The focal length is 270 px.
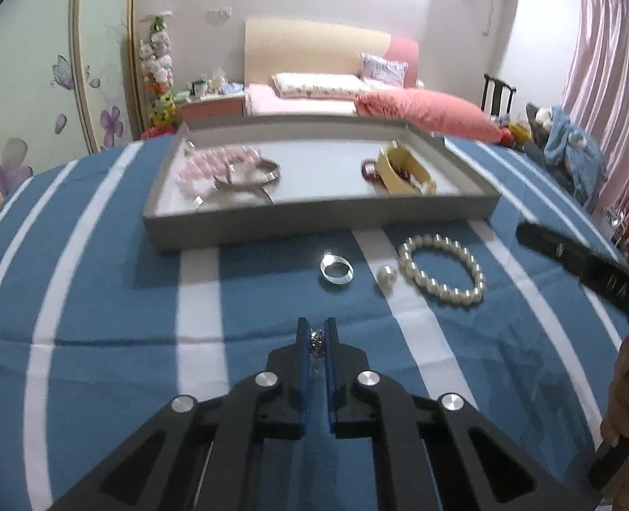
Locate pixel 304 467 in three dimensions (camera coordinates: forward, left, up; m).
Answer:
(0.098, 0.005, -0.099)

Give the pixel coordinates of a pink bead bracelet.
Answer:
(212, 167)

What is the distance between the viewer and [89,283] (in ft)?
0.51

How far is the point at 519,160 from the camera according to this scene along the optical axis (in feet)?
1.55

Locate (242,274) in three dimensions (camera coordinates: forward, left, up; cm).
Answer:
(17.6, 4.8, -1.2)

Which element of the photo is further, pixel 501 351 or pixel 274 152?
pixel 274 152

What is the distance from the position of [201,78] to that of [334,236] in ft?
7.12

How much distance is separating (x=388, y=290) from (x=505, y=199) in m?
0.27

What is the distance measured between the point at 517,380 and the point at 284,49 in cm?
225.3

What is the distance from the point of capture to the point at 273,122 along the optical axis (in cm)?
32.6

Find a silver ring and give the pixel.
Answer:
(336, 269)

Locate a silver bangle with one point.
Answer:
(247, 180)

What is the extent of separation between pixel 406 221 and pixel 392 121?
22.8cm

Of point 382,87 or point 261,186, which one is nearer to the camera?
point 261,186

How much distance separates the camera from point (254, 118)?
0.32 m

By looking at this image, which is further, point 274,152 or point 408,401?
point 274,152

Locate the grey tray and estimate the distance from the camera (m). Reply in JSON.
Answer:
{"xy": [318, 219], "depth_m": 0.197}

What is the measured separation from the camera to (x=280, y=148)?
1.034 feet

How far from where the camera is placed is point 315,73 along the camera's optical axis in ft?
5.95

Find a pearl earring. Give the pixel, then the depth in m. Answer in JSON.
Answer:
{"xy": [386, 276], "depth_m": 0.176}

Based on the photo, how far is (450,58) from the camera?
191.4 cm

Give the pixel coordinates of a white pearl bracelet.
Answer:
(442, 267)

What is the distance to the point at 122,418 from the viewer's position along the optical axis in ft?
0.32
